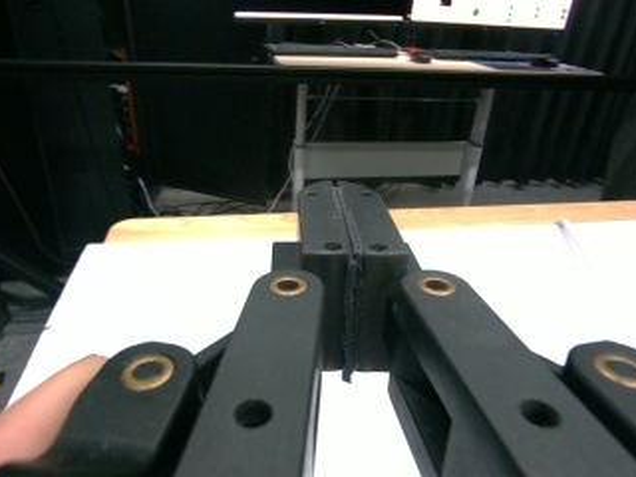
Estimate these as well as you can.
In this picture, how far from the camera is point (x=356, y=326), in m?

0.09 meters.

Do you think point (x=36, y=36) or point (x=156, y=146) is closer to the camera?

Point (x=36, y=36).

What distance separates point (x=615, y=154) from the camera, in m?

1.57 meters.

Estimate depth: point (x=561, y=42). Report lengths in m.

2.35 meters.

How far is point (x=285, y=118) from me, looking through this camera, in m?

2.04 meters.

What is the Euclidean distance between point (x=615, y=154) and point (x=36, y=36), in m?

1.87 meters.

